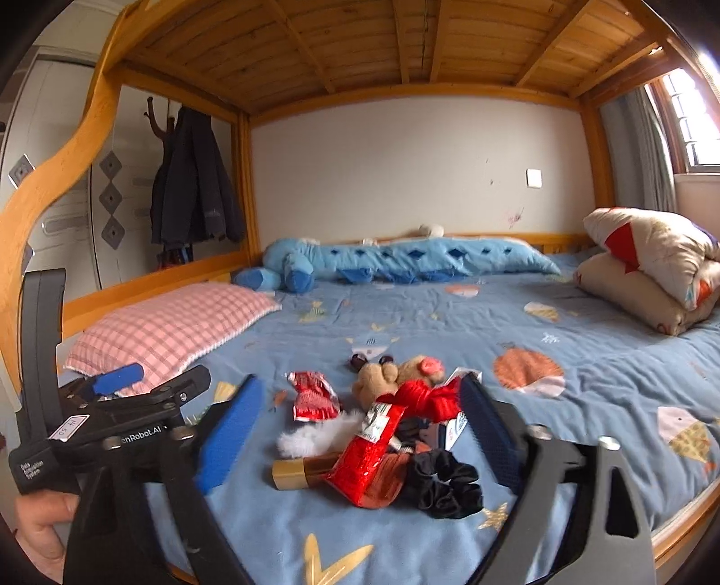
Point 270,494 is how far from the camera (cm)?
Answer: 23.6
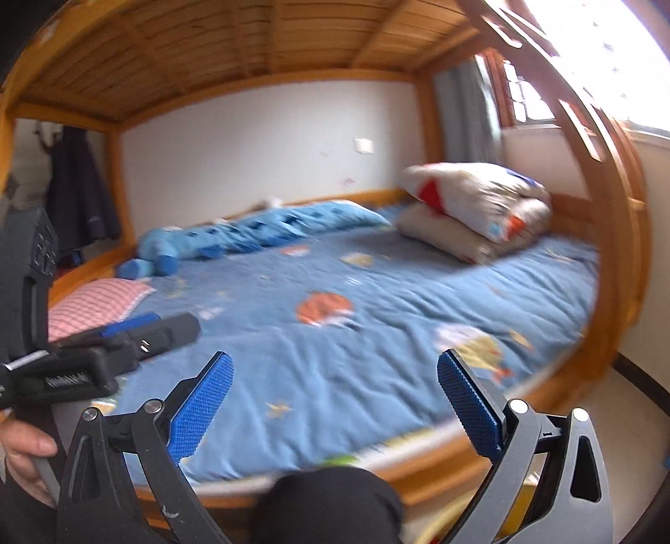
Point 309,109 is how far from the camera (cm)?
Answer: 128.2
